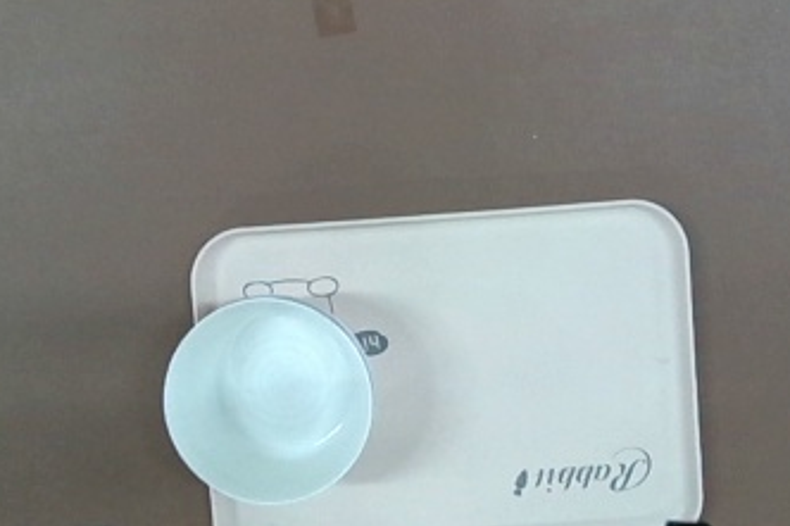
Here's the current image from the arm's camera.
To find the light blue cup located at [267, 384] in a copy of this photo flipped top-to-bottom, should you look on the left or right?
left
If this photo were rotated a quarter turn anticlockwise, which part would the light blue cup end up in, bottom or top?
bottom
